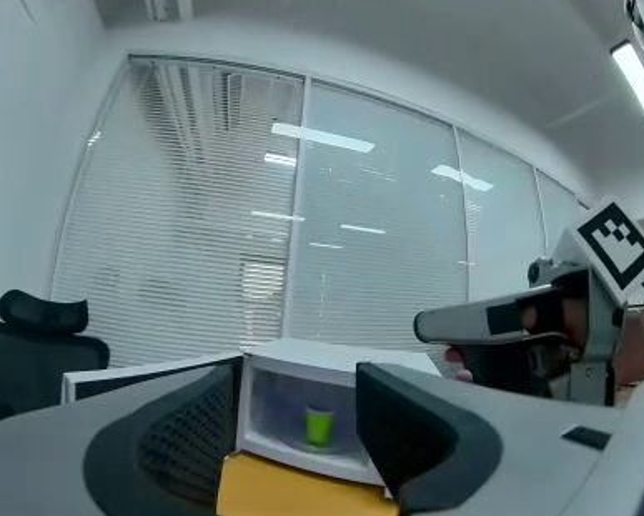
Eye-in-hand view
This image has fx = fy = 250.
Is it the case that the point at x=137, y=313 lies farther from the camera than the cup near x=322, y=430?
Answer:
Yes.
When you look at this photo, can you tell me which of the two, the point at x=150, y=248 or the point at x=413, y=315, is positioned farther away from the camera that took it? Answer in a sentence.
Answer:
The point at x=413, y=315 is further.
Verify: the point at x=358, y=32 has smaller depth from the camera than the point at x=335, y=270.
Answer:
No.
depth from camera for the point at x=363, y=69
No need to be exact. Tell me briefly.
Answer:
1522 mm, roughly.
